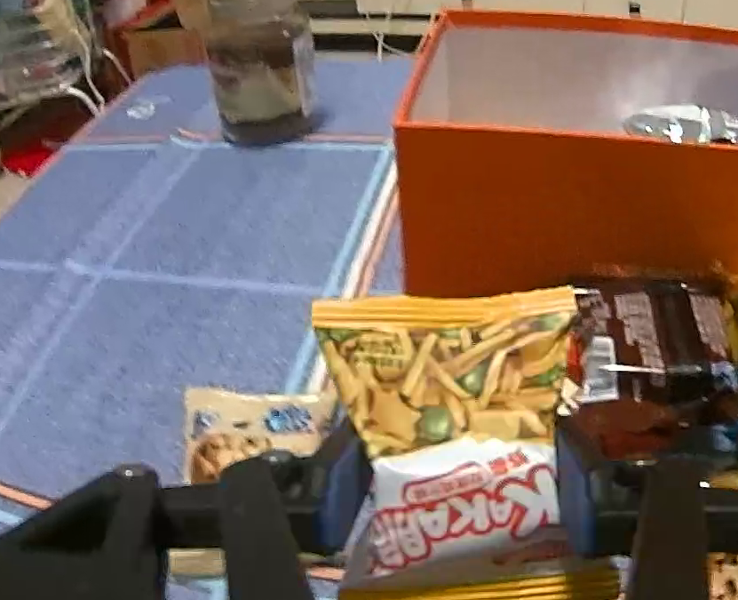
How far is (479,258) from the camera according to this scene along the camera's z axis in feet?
0.964

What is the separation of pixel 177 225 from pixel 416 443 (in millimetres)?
315

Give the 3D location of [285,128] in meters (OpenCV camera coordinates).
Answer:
(-0.063, -0.124, 0.473)

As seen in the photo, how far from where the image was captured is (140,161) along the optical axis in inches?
19.30

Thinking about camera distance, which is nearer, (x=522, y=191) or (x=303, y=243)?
(x=522, y=191)

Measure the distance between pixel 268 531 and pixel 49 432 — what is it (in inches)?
10.18

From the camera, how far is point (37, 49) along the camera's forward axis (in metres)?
1.240

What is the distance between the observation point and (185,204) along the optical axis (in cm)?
43.3

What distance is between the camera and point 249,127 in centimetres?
47.1

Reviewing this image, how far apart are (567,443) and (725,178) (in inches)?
6.71

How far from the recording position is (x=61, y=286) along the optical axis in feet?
1.245

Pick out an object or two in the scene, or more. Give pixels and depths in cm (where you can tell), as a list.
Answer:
- glass jar (260, 50)
- matt orange cardboard box (677, 212): 25.3 cm
- woven blue cloth (170, 229): 41.3 cm

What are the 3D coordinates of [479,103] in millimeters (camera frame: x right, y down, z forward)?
(70, -127, 413)

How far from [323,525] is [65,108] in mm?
1556

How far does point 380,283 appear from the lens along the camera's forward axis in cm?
35.3

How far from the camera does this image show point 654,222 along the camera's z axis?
260 mm

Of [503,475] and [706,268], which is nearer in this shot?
[503,475]

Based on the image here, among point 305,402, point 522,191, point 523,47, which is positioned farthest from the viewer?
point 523,47
